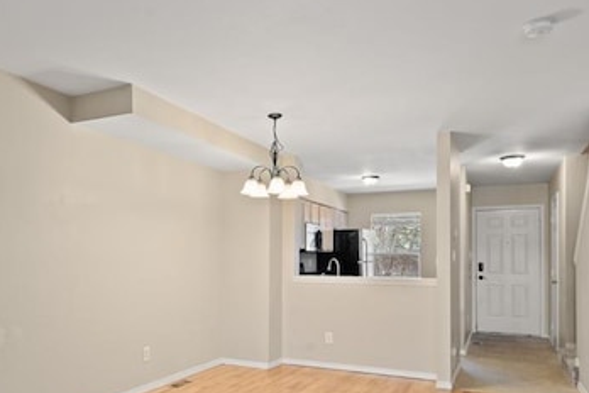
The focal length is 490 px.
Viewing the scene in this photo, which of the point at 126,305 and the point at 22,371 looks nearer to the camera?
the point at 22,371

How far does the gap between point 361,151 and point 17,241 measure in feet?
12.4

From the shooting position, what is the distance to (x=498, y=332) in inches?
318

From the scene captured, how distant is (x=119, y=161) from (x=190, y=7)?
203cm

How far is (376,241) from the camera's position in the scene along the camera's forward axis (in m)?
9.20

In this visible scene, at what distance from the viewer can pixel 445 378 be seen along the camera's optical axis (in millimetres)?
4631

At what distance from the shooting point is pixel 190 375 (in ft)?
15.8

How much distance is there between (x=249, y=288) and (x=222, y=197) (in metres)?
1.10

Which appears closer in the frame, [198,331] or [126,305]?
[126,305]

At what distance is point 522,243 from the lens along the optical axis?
8.05 m

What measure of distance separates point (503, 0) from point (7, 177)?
120 inches

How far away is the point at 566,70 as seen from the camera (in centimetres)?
350

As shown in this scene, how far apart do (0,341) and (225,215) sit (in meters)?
3.03

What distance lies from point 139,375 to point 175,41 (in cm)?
288

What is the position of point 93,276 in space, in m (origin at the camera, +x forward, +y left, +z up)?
(3.75, 1.63, -0.65)

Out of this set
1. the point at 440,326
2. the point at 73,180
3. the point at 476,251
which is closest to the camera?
the point at 73,180

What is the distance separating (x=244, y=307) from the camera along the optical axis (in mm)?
5440

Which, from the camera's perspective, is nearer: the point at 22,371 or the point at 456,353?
the point at 22,371

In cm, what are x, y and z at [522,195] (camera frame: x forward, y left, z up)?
(811, -347, -5)

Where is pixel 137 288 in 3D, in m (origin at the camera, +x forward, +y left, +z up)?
(4.23, 1.42, -0.84)

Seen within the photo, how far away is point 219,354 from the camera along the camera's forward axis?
17.7 ft

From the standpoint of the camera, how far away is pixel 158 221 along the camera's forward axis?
15.0 ft

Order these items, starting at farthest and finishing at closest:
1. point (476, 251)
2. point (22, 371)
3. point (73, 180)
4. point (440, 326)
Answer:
1. point (476, 251)
2. point (440, 326)
3. point (73, 180)
4. point (22, 371)
